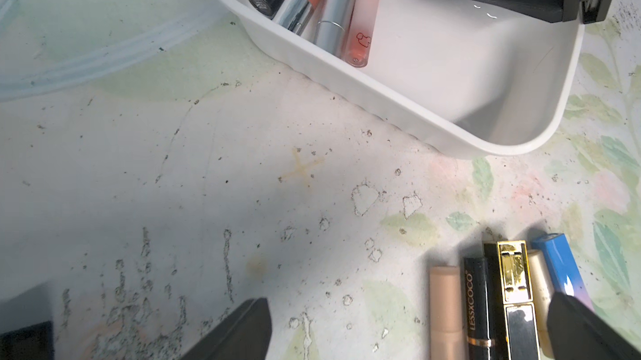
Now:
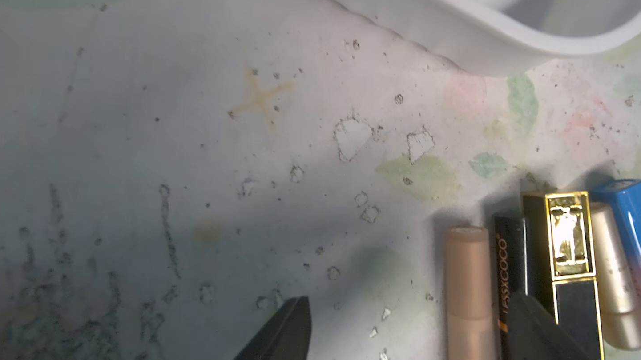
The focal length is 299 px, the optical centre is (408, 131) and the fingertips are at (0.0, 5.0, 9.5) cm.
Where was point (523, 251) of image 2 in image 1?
[483, 283]
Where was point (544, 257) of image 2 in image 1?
[498, 287]
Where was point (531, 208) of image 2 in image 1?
[489, 252]
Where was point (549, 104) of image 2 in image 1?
[501, 178]
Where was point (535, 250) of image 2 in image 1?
[492, 282]
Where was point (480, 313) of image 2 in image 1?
[454, 327]
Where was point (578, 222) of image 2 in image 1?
[519, 263]
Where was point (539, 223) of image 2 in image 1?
[494, 263]
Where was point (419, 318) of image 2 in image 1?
[409, 337]
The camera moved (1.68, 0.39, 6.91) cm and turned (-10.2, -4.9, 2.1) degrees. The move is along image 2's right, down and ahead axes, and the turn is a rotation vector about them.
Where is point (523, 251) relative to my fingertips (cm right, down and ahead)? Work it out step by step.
Match in image 1: (483, 283)
Lens distortion: small, but non-square pixels can throw off triangulation
Depth ≈ 14.0 cm
Right of the camera ≈ 5.4 cm
Down from the camera ≈ 5.2 cm
Offset = (right, down, depth) − fingertips = (5.4, 5.2, 14.0) − (0.0, 5.0, 9.5) = (5.4, 0.2, 4.5) cm
Between the fingers? no
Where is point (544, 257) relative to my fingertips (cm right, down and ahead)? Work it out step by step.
Match in image 1: (498, 287)
Lens distortion: small, but non-square pixels can throw off triangulation
Depth ≈ 14.1 cm
Right of the camera ≈ 6.4 cm
Down from the camera ≈ 5.5 cm
Offset = (right, down, depth) − fingertips = (6.4, 5.5, 14.1) − (0.0, 5.0, 9.5) = (6.4, 0.5, 4.6) cm
Between the fingers? no
